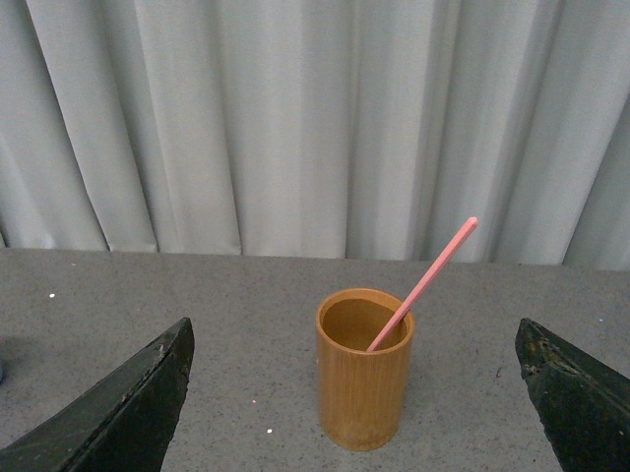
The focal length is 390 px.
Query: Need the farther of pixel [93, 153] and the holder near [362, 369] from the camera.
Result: pixel [93, 153]
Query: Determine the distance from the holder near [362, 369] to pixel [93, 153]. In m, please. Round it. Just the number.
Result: 0.48
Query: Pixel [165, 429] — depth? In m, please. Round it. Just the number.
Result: 0.08
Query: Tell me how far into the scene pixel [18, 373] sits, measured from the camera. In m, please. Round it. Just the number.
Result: 0.44
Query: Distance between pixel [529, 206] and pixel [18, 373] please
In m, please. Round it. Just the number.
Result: 0.74
